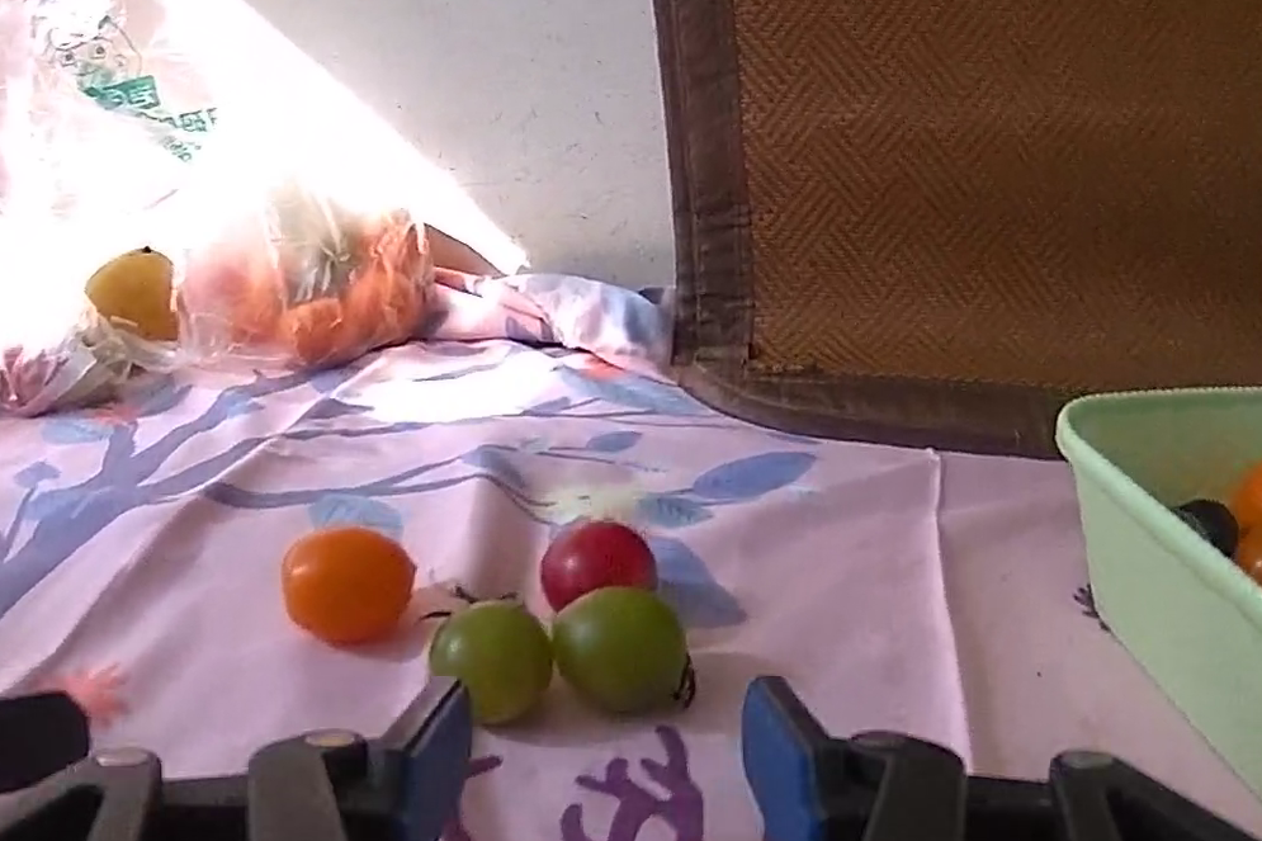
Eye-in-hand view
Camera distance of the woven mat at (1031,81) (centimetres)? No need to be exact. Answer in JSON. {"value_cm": 35}
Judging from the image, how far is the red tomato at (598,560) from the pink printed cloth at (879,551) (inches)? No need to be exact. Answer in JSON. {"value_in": 4}
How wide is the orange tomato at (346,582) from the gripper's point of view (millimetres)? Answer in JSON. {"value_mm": 35}
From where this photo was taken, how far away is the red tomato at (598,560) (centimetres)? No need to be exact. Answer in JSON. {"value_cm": 24}
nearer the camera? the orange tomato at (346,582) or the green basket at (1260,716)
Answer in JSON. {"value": "green basket"}
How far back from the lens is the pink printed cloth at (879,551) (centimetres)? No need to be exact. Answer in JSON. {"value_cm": 28}
